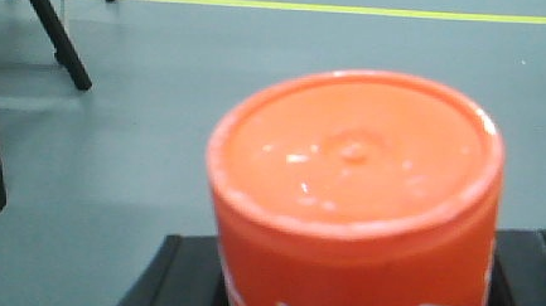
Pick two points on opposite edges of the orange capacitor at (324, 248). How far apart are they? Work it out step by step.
Physical span ~ 3.8 cm
Edges: (220, 248), (493, 248)
Span in the image = 493 - 220 = 273 px
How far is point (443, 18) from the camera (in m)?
2.475
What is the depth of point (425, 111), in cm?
9.6
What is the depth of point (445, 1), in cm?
260.6
